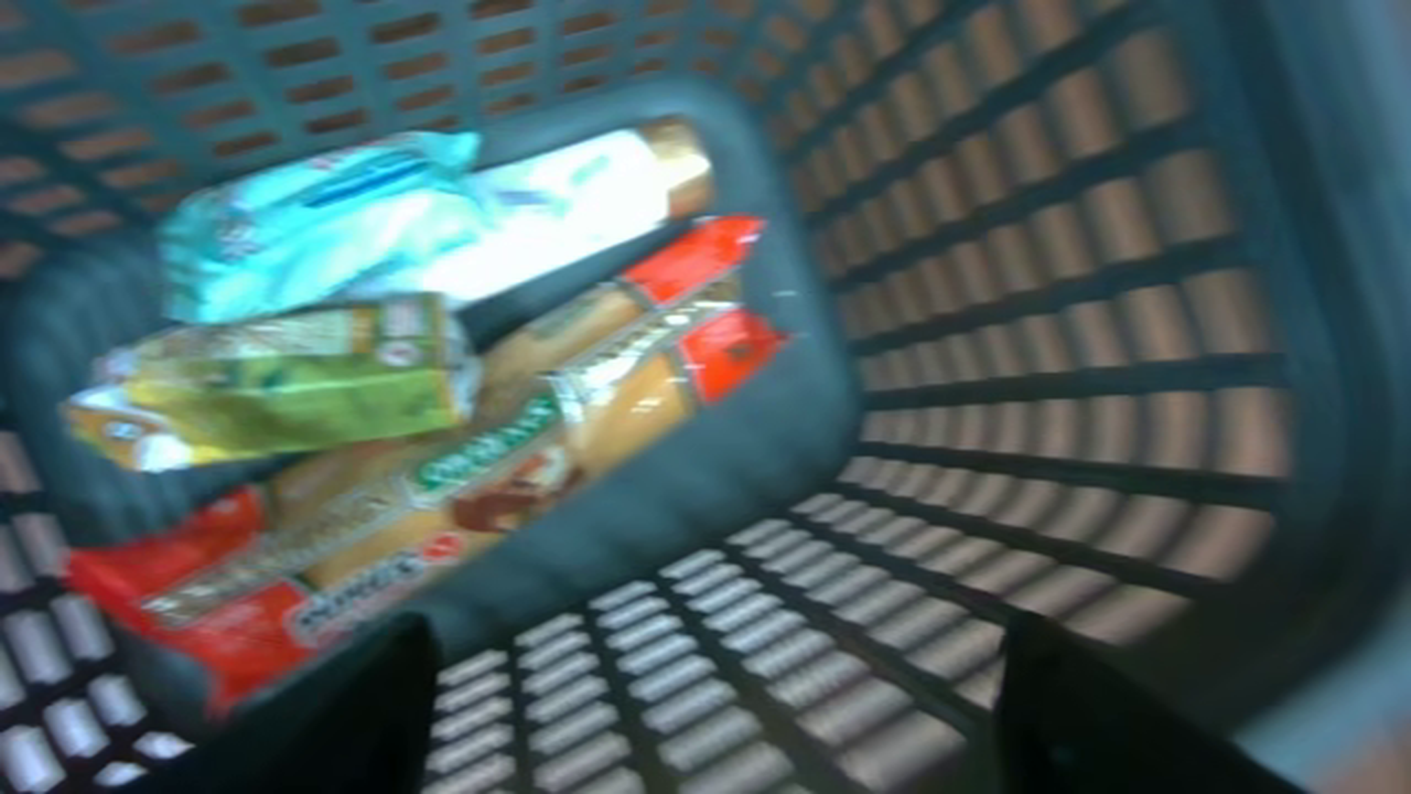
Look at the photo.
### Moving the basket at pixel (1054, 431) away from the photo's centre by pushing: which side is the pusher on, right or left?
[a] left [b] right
a

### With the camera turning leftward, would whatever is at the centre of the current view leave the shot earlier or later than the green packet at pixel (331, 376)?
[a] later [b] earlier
b

